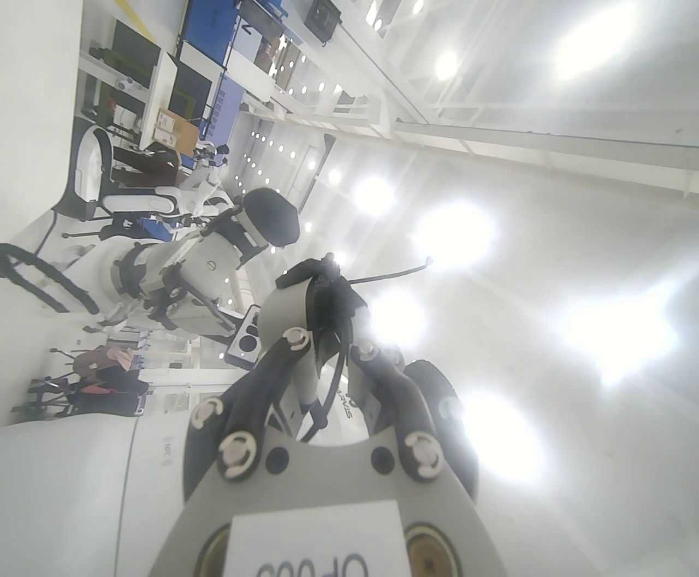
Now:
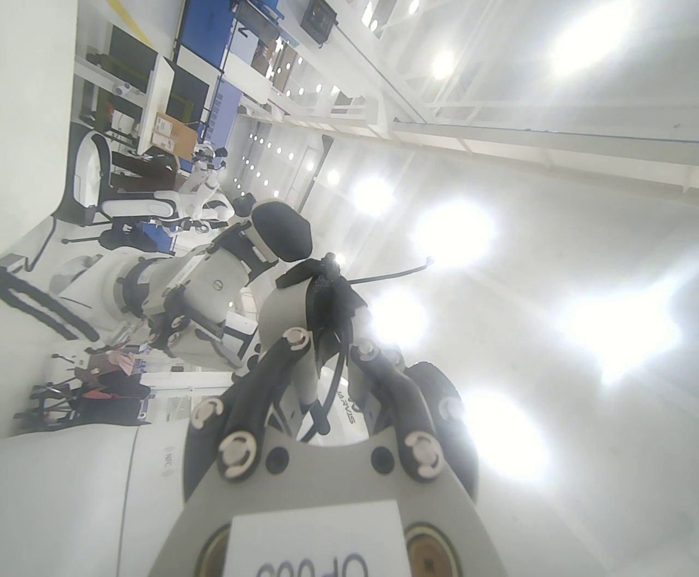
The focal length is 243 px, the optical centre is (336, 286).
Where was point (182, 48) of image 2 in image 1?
[185, 44]
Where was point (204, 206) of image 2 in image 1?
[205, 203]
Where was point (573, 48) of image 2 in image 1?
[576, 51]
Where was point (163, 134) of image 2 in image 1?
[165, 130]
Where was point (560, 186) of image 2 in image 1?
[560, 188]
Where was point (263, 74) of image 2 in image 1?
[266, 72]
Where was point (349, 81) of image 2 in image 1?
[352, 80]
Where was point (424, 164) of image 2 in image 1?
[425, 165]
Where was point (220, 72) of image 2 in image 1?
[223, 69]
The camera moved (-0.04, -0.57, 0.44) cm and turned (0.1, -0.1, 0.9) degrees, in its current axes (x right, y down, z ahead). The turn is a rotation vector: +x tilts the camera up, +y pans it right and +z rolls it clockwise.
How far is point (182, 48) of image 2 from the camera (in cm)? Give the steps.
Match in image 1: (185, 44)
Lens distortion: small
Without the rotation = (185, 44) rotated by (-0.1, 0.1, -0.9) degrees = (182, 47)
Shift in y = 47 − 48 = -1 px, too small to triangulate
Estimated depth ≈ 429.4 cm
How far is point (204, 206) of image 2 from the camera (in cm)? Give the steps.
Match in image 1: (205, 203)
Lens distortion: small
Without the rotation = (205, 203) rotated by (-0.1, 0.1, -0.9) degrees = (204, 206)
Shift in x = 204 − 204 = 0 px, too small to triangulate
Estimated depth ≈ 212.9 cm
